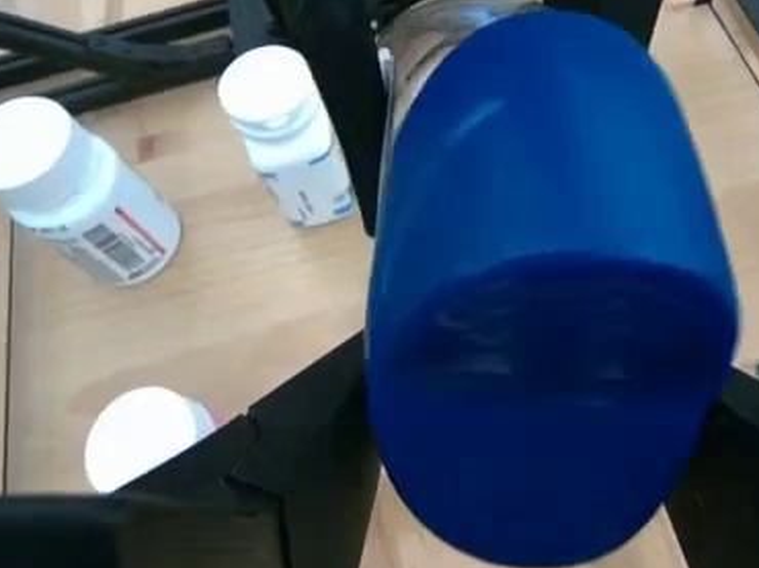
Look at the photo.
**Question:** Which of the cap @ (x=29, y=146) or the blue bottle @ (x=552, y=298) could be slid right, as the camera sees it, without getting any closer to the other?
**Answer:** The blue bottle.

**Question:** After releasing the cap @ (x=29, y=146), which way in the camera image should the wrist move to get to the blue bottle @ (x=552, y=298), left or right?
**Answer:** Right.

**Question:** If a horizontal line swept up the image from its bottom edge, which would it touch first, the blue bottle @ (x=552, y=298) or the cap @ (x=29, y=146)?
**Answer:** The blue bottle.

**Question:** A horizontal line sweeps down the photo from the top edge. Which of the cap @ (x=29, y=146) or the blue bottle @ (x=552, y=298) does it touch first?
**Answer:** The cap.

